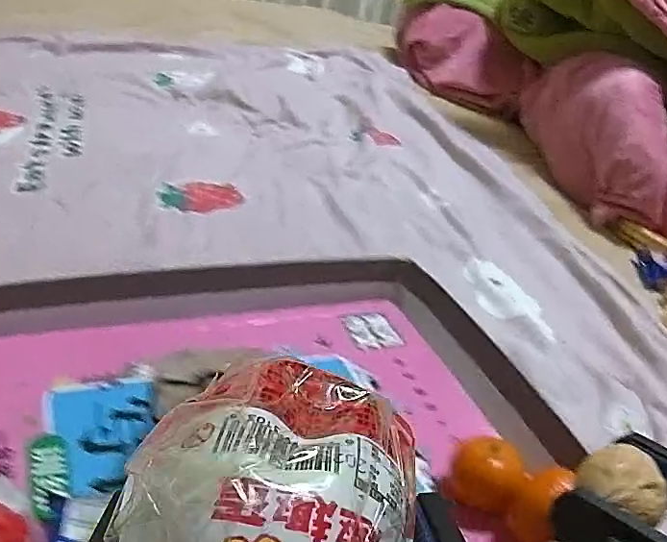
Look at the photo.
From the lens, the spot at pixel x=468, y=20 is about 98.2 cm away.
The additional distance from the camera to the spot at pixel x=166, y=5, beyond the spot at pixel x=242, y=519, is 119.8 cm.
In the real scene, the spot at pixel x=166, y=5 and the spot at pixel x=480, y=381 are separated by 126.0 cm, point to point.
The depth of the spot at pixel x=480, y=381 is 33.4 cm.
